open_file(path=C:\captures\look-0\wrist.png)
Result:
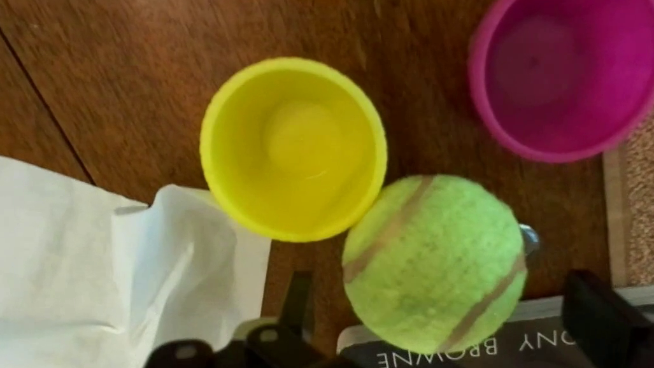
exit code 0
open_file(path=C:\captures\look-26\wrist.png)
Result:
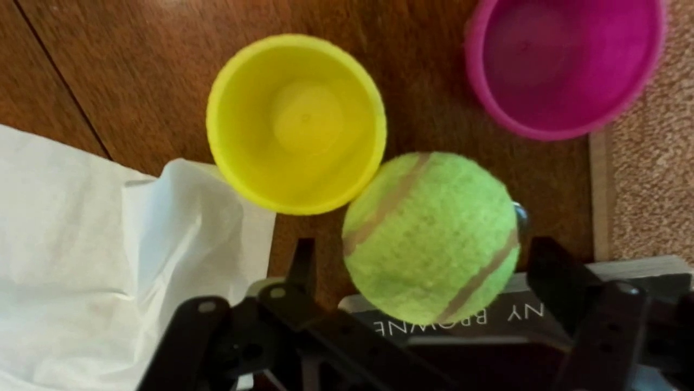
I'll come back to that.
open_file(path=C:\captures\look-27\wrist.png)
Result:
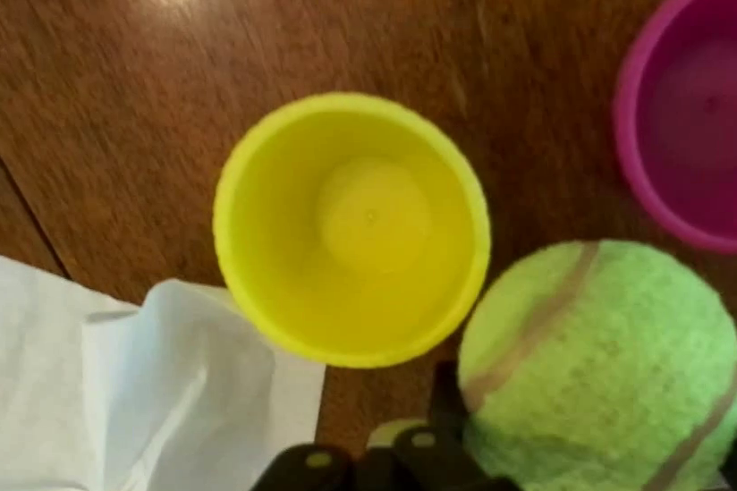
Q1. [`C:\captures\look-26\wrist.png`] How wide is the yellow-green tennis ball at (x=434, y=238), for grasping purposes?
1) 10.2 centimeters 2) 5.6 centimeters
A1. 2

